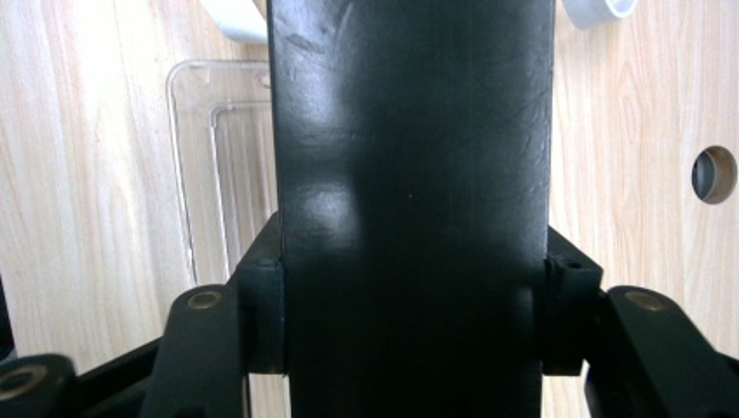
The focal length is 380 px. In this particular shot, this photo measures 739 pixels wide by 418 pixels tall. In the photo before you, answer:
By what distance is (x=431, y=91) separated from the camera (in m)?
0.07

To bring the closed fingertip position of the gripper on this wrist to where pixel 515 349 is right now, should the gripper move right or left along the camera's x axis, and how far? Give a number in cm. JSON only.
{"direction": "right", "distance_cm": 2.0}

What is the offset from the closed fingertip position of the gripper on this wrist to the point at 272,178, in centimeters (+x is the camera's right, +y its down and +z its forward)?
(-6.9, -2.5, 12.5)

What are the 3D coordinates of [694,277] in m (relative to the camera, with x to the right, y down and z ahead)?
(0.277, 0.059, 0.320)

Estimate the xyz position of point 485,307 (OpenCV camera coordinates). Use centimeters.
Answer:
(2.3, 2.0, 7.4)

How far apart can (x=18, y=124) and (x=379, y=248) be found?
9.54 inches

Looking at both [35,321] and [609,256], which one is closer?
[35,321]

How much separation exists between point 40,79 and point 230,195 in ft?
0.39

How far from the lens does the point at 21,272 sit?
212mm

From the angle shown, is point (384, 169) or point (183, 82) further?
point (183, 82)

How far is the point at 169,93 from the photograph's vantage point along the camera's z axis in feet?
0.73

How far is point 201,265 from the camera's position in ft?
0.76

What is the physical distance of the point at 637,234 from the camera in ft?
1.00

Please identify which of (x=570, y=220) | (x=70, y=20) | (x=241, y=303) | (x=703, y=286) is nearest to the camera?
(x=241, y=303)

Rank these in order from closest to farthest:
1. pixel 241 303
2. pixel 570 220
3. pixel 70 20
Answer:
1. pixel 241 303
2. pixel 70 20
3. pixel 570 220

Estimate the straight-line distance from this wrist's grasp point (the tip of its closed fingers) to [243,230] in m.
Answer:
0.15

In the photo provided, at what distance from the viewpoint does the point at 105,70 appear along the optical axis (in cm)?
21.4

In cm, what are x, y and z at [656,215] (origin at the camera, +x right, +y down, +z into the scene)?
(23.5, 0.5, 30.7)

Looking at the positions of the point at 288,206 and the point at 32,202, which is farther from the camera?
the point at 32,202

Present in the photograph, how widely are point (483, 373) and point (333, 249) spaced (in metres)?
0.04

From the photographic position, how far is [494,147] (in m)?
0.07

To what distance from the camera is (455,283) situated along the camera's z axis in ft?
0.24

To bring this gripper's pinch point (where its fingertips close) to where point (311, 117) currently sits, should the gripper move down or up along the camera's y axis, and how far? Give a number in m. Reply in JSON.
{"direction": "up", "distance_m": 0.023}

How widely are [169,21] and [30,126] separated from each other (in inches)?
3.79

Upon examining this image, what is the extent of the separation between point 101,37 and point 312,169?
0.22 m

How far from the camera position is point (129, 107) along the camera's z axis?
218mm

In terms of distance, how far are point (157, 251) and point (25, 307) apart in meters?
0.07
